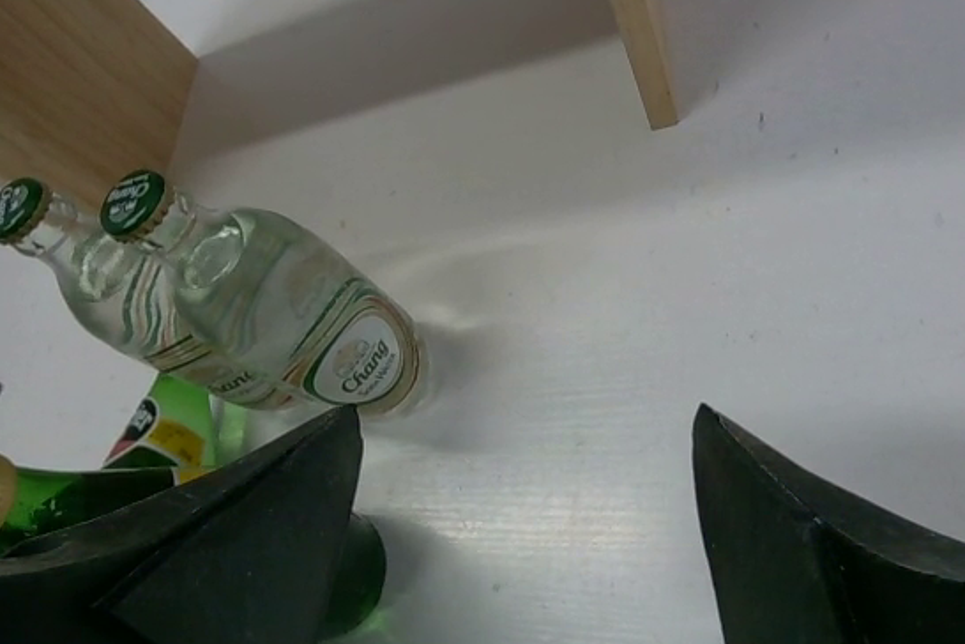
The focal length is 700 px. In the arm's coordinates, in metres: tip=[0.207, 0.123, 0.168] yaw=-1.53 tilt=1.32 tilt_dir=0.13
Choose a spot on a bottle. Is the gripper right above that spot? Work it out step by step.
Bottle: pixel (264, 291)
Going straight down, the gripper lands at: (679, 542)
Offset right in the image: about -0.133 m
Offset up in the image: about 0.085 m
Image right, in the arm's axes = (cos(yaw), sin(yaw)) = (cos(-1.53), sin(-1.53)) = (0.041, -0.999)
Image up, in the arm's axes = (-sin(yaw), cos(yaw)) = (0.999, 0.041)
Move = offset right * image right + offset up * image up = -0.133 * (0.041, -0.999) + 0.085 * (0.999, 0.041) = (0.079, 0.136) m
New position = tip + move = (0.207, 0.123) + (0.079, 0.136) = (0.286, 0.259) m
Length of the move = sqrt(0.079^2 + 0.136^2) = 0.157 m
Lined up (within 0.02 m)? 0.157 >= 0.02, so no
